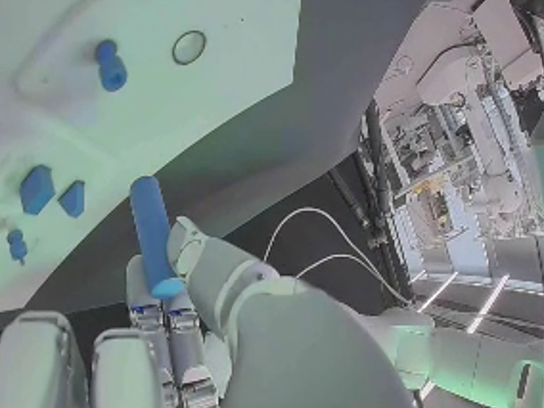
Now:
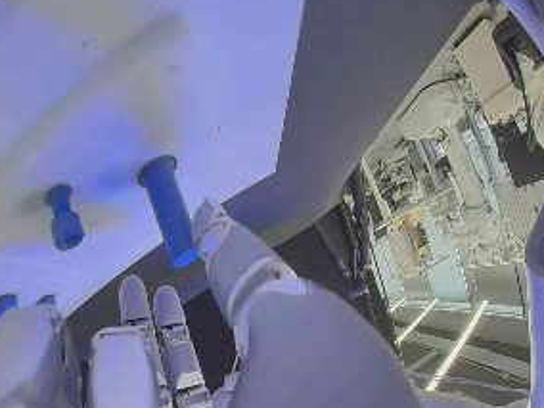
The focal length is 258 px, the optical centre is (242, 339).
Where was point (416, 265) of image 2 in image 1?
[436, 235]
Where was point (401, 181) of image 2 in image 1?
[420, 149]
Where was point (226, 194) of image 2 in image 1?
[248, 101]
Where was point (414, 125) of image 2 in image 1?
[433, 89]
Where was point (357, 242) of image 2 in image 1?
[375, 190]
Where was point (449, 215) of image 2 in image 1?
[470, 185]
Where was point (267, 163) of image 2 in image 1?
[285, 71]
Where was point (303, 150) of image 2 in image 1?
[318, 64]
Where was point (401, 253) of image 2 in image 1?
[420, 223]
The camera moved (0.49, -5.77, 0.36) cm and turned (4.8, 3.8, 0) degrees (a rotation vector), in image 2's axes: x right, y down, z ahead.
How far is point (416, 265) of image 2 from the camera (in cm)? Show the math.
Same point in image 1: (436, 235)
Lens distortion: too large to triangulate
Estimated depth ~ 326.7 cm
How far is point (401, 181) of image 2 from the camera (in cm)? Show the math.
Same point in image 1: (420, 149)
Lens distortion: too large to triangulate
Estimated depth ~ 312.2 cm
